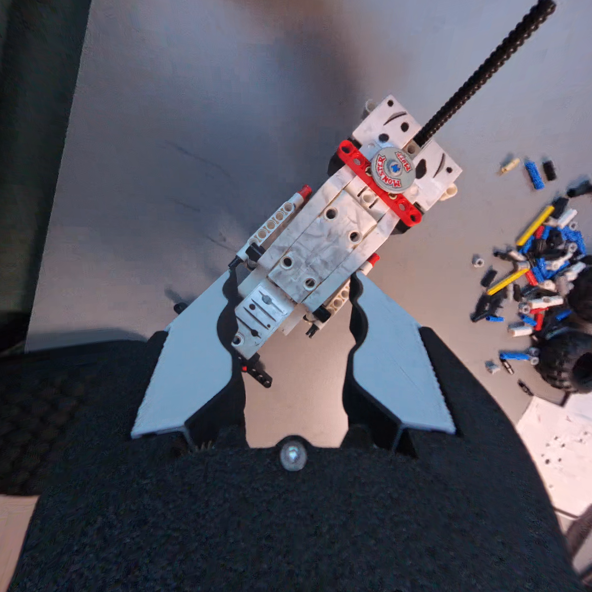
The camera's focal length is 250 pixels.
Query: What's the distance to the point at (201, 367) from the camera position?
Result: Approximately 76 millimeters
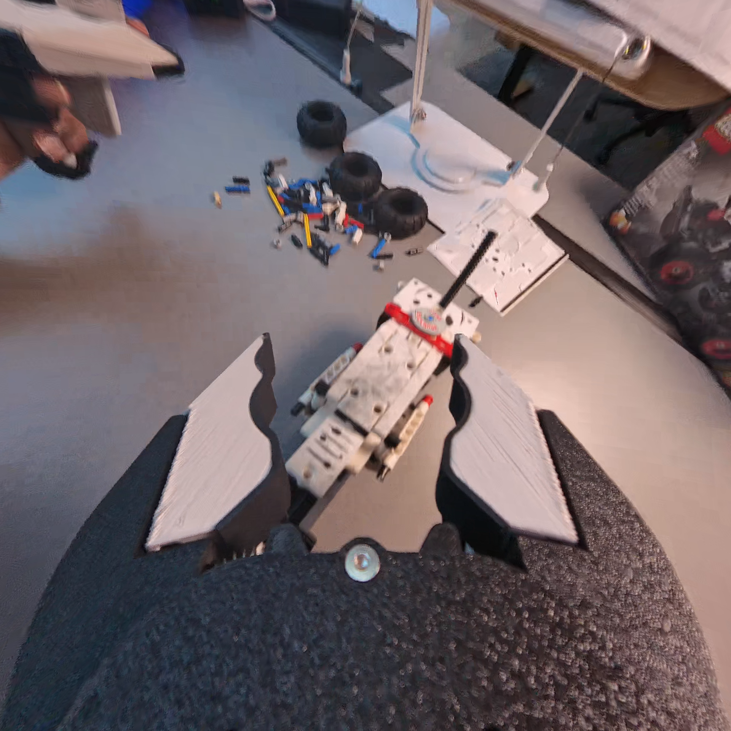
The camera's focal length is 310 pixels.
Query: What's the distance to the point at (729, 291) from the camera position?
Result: Approximately 287 millimeters
